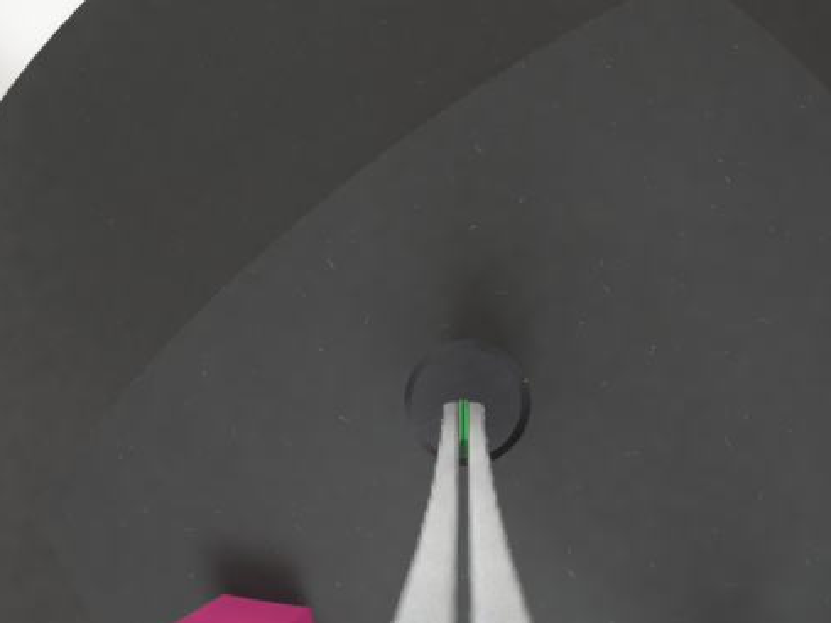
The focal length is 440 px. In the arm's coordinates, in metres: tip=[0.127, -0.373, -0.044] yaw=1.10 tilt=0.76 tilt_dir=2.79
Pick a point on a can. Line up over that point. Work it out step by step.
Can: pixel (472, 382)
Where the gripper would land, going straight down: (478, 403)
Error right in the image: about -0.002 m
Error up in the image: about 0.009 m
Image right, in the arm's axes = (cos(yaw), sin(yaw)) = (cos(1.10), sin(1.10)) = (0.454, 0.891)
Image up, in the arm's axes = (-sin(yaw), cos(yaw)) = (-0.891, 0.454)
Move = error right * image right + error up * image up = -0.002 * (0.454, 0.891) + 0.009 * (-0.891, 0.454) = (-0.009, 0.002) m
Target = tip + move = (0.127, -0.373) + (-0.009, 0.002) = (0.118, -0.371) m
Length of the move = sqrt((-0.009)^2 + 0.002^2) = 0.009 m
Lined up already (within 0.02 m)? 0.009 < 0.02, so yes
